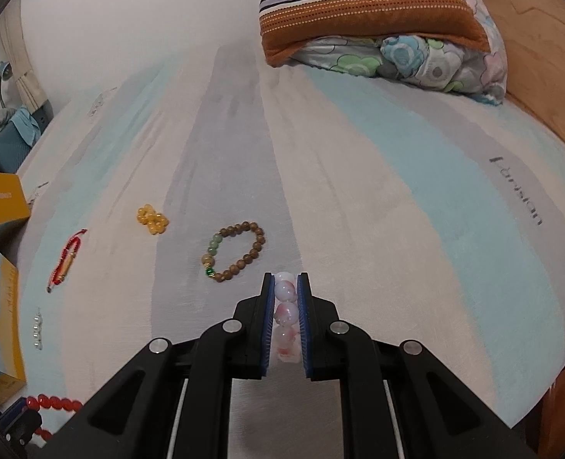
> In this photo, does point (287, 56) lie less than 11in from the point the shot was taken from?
No
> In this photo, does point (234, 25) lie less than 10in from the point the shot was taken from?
No
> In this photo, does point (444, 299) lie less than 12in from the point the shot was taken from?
Yes
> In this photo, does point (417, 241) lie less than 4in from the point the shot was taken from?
No
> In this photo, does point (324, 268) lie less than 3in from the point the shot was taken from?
No
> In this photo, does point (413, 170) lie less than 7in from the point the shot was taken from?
No
